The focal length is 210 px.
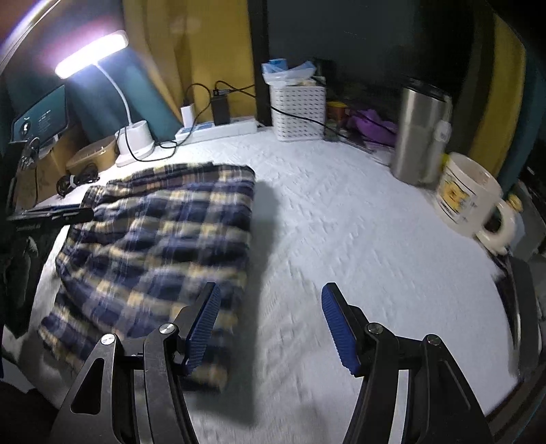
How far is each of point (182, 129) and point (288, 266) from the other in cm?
41.6

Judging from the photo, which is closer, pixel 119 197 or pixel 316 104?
pixel 119 197

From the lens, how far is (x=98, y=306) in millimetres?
136

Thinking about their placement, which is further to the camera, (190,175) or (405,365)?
(190,175)

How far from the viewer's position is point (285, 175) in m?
0.291

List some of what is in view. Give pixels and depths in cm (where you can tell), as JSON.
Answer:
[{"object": "steel tumbler", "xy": [421, 133], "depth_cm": 19.4}, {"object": "bear mug", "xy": [468, 196]}]

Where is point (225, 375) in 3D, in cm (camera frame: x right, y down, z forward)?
(-3.2, 9.8, 12.0)

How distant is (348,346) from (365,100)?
0.462 metres

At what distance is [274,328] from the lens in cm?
15.5

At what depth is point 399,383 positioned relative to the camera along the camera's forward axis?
108 millimetres

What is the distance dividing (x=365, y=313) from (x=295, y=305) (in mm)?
61

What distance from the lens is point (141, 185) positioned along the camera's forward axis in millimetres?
219

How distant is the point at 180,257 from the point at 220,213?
0.190 ft

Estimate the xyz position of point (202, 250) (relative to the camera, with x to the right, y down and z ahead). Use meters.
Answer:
(-0.062, 0.015, 0.181)

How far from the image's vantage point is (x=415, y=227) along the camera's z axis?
0.682 ft

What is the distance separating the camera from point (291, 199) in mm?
254

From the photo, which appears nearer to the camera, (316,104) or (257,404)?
(257,404)

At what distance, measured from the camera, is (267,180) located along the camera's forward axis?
28.6 cm
